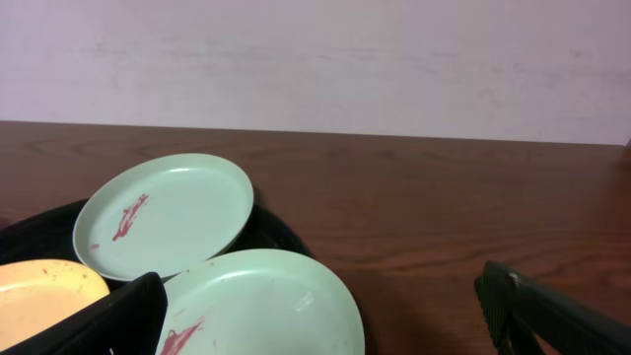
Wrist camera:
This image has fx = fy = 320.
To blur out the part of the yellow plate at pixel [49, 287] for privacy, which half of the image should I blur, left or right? left
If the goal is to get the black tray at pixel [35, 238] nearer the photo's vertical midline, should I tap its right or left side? left
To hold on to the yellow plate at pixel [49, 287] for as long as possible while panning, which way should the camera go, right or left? left
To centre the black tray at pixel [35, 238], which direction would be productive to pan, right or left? left
